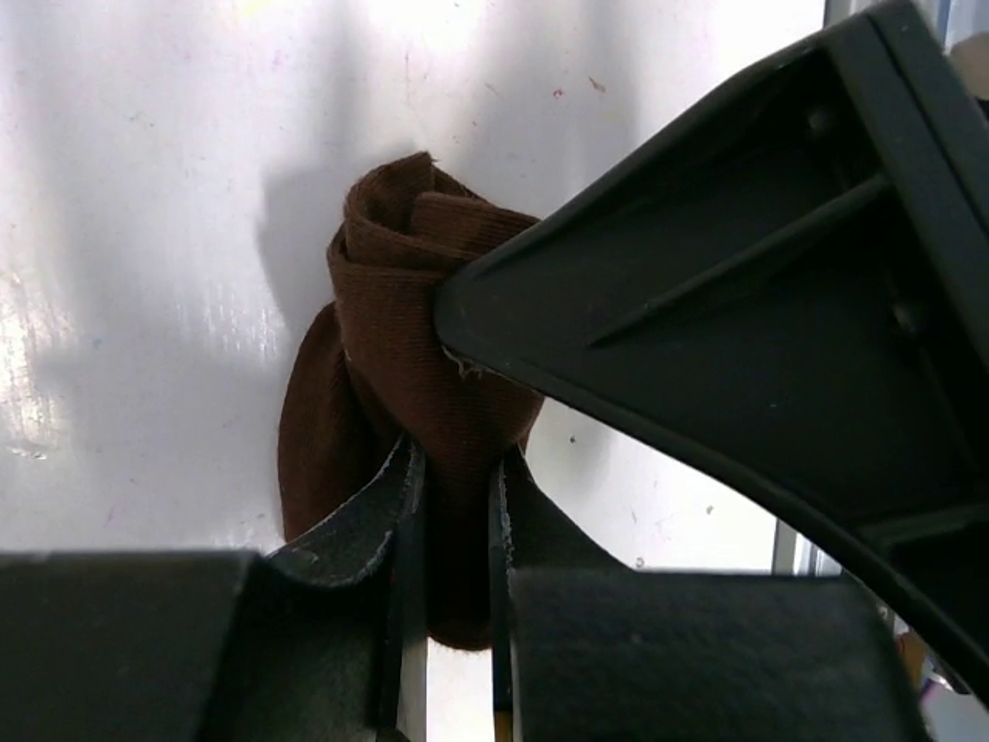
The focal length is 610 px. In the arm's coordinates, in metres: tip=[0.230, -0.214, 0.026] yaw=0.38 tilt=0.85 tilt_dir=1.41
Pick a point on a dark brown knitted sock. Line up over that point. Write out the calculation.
Dark brown knitted sock: pixel (376, 377)
Spot straight below the gripper: (431, 425)
Gap right in the picture ≈ -0.025 m
Gap up in the picture ≈ 0.021 m
Picture right, in the arm's axes = (cos(yaw), sin(yaw)) = (cos(0.38), sin(0.38)) = (0.929, 0.371)
Picture up, in the arm's axes = (-sin(yaw), cos(yaw)) = (-0.371, 0.929)
Move = gap right × picture right + gap up × picture up = -0.025 × (0.929, 0.371) + 0.021 × (-0.371, 0.929) = (-0.031, 0.010) m
Goal = tip + move = (0.230, -0.214) + (-0.031, 0.010) = (0.199, -0.204) m
Length of the move = √((-0.031)² + 0.010²) = 0.033 m
Lined up before the move (within 0.02 m)? 0.033 ≥ 0.02, so no
